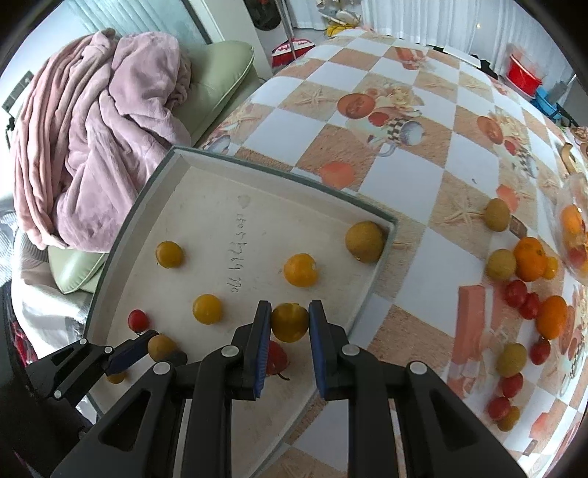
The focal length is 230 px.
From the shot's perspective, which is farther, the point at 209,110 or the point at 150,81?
the point at 209,110

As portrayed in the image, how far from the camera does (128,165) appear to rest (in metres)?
0.38

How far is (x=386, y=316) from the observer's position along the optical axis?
0.462 feet

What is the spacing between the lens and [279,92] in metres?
0.23

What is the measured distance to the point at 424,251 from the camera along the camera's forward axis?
0.483 ft

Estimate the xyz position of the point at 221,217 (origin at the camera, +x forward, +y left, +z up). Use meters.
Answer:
(0.186, 0.057, 0.029)

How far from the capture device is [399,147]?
0.18 metres

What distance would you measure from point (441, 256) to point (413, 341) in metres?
0.07

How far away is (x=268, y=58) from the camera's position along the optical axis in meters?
0.99

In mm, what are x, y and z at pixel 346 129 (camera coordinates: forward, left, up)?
(197, -57, 120)

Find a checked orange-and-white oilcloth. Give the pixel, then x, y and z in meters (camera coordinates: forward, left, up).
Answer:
(397, 154), at (0.176, -0.099, 0.088)

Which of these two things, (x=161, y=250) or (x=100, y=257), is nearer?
(x=161, y=250)

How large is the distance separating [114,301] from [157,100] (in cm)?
39.7

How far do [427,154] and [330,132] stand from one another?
9.7cm

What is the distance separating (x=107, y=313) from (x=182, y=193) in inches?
6.07

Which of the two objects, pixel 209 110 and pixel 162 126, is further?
pixel 209 110

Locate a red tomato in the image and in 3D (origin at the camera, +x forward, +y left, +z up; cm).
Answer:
(276, 362), at (12.9, 0.7, -6.9)

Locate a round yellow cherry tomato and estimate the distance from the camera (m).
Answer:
[290,321], 0.109 m

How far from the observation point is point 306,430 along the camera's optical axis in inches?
5.00

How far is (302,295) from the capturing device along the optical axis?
15.4 centimetres
